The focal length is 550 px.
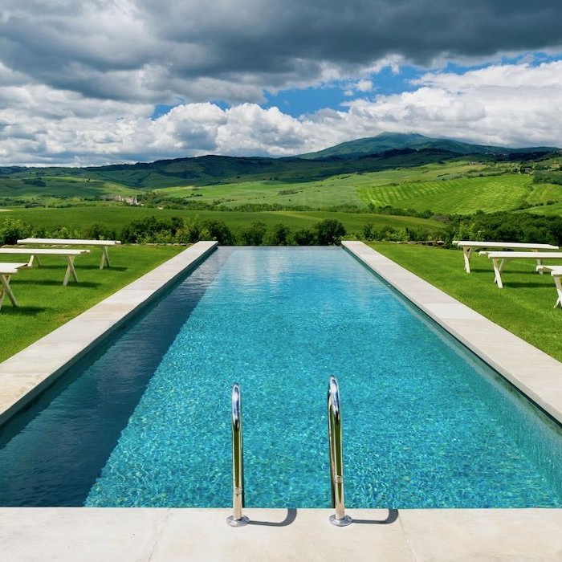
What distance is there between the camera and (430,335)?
320 inches

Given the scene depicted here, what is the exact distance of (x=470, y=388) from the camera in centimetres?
596

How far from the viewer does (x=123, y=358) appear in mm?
6957

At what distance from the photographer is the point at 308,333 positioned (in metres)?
8.34

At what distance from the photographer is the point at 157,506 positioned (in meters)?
3.69

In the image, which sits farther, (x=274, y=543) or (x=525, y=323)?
(x=525, y=323)

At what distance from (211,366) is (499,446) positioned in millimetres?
3438

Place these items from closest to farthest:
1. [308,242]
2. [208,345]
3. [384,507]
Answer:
[384,507]
[208,345]
[308,242]

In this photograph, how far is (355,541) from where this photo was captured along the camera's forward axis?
2.89 metres

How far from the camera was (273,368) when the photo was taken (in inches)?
263

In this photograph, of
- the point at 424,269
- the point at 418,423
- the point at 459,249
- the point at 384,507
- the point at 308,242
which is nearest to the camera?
the point at 384,507

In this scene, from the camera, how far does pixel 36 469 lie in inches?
162

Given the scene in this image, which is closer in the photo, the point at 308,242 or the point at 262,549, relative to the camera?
the point at 262,549

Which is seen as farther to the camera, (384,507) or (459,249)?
(459,249)

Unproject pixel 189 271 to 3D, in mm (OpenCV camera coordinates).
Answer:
(-2565, -260, 15430)

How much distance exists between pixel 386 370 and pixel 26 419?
13.0ft

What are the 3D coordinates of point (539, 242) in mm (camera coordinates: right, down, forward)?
(12920, -1949, 27438)

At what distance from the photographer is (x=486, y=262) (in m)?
16.6

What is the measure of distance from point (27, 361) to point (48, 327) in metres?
1.91

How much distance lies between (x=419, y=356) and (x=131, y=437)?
3.95 meters

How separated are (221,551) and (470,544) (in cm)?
130

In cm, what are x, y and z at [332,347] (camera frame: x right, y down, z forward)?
(71, 91, 756)

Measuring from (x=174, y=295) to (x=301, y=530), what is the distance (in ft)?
29.6
